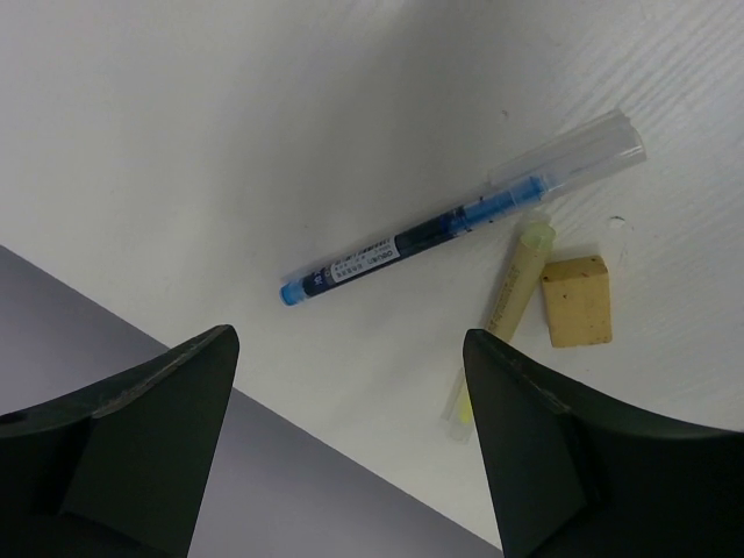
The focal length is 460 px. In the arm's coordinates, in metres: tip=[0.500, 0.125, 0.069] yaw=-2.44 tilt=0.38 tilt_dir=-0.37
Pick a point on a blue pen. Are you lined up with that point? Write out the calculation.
Blue pen: at (412, 238)
Going straight down, the gripper lands at: (375, 271)
Error right in the picture ≈ 0.014 m
Error up in the picture ≈ 0.020 m
Picture right, in the arm's axes = (cos(yaw), sin(yaw)) = (cos(-2.44), sin(-2.44)) = (-0.764, -0.645)
Picture up, in the arm's axes = (-sin(yaw), cos(yaw)) = (0.645, -0.764)
Move = error right × picture right + error up × picture up = 0.014 × (-0.764, -0.645) + 0.020 × (0.645, -0.764) = (0.002, -0.024) m
New position = tip + move = (0.500, 0.125) + (0.002, -0.024) = (0.502, 0.101) m
Length of the move = √(0.002² + (-0.024)²) = 0.024 m
Lined up (within 0.02 m)? 0.024 ≥ 0.02, so no
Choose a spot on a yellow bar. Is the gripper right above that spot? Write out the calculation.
Yellow bar: at (516, 291)
Going straight down, the gripper lands at: (375, 271)
Error right in the picture ≈ 0.055 m
Error up in the picture ≈ 0.002 m
Picture right, in the arm's axes = (cos(yaw), sin(yaw)) = (cos(-2.44), sin(-2.44)) = (-0.764, -0.645)
Picture up, in the arm's axes = (-sin(yaw), cos(yaw)) = (0.645, -0.764)
Move = error right × picture right + error up × picture up = 0.055 × (-0.764, -0.645) + 0.002 × (0.645, -0.764) = (-0.041, -0.037) m
New position = tip + move = (0.500, 0.125) + (-0.041, -0.037) = (0.459, 0.088) m
Length of the move = √((-0.041)² + (-0.037)²) = 0.055 m
Lined up (within 0.02 m)? 0.055 ≥ 0.02, so no
